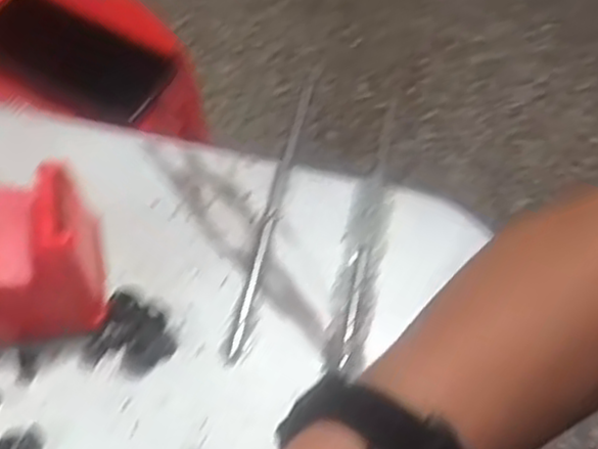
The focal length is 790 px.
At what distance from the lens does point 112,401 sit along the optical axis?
1.133ft

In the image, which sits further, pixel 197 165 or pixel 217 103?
pixel 217 103

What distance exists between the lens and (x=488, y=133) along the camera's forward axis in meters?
1.374

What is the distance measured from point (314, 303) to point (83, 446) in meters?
0.125

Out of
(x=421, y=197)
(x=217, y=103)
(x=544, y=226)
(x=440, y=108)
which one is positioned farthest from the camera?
(x=440, y=108)

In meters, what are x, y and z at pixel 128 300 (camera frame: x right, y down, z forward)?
(-0.080, 0.035, 0.365)

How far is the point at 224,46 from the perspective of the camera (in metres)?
1.528

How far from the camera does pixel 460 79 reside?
150.5 centimetres

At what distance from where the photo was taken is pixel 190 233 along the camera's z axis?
39.8 centimetres

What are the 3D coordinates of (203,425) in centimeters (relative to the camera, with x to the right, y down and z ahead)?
(-4.2, 8.9, 34.5)

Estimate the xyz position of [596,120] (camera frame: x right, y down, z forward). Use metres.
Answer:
(0.529, -0.186, 1.426)

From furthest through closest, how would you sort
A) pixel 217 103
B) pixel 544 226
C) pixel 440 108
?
pixel 440 108 > pixel 217 103 > pixel 544 226

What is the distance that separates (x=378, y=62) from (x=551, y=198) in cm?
46.2

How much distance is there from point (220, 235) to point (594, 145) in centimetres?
115.7

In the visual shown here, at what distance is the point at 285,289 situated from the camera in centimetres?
38.4

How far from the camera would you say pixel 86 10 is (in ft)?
2.136

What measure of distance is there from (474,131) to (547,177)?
144 millimetres

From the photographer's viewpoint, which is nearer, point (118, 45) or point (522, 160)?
point (118, 45)

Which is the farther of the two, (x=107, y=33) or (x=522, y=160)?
(x=522, y=160)

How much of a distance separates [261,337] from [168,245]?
2.68 inches

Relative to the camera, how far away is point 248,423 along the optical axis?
347mm

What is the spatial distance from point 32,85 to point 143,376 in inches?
14.44

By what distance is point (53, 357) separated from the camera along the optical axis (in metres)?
0.356
